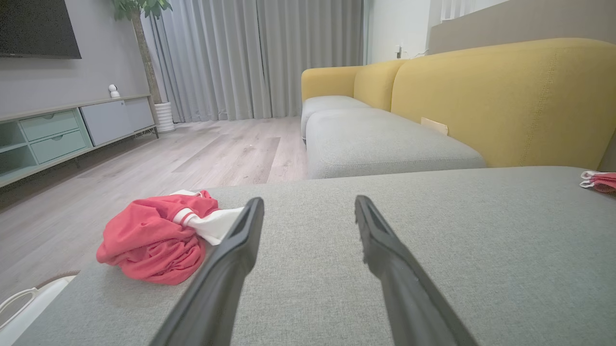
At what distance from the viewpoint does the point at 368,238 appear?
0.084 metres

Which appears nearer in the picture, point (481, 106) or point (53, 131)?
point (481, 106)

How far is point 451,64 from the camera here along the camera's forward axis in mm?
999

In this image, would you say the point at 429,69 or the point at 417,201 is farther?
the point at 429,69

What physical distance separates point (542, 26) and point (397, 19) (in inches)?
64.74

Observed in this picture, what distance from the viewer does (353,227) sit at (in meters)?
0.343

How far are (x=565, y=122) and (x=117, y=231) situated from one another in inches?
40.22

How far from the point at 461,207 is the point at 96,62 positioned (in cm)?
337.9

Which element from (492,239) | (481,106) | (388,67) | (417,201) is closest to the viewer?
(492,239)

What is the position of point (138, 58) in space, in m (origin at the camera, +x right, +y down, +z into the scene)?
(-2.220, -1.635, 2.973)

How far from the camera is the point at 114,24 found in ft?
8.434

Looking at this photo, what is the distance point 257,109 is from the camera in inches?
149.68

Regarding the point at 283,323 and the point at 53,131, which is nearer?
the point at 283,323

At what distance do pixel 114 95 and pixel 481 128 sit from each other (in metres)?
3.354

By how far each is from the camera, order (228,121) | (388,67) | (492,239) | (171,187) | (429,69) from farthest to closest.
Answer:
(228,121) → (388,67) → (171,187) → (429,69) → (492,239)

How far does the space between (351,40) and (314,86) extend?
1.261 metres

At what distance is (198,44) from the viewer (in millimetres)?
3398

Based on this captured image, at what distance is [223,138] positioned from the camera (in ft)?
8.690

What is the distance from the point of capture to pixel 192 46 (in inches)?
134.09

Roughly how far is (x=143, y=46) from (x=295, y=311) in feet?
12.102

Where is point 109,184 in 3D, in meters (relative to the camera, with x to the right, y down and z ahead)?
(-1.344, 0.008, 1.549)

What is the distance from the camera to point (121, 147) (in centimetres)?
246.8

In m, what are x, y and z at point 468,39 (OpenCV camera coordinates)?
(0.906, -0.817, 1.290)
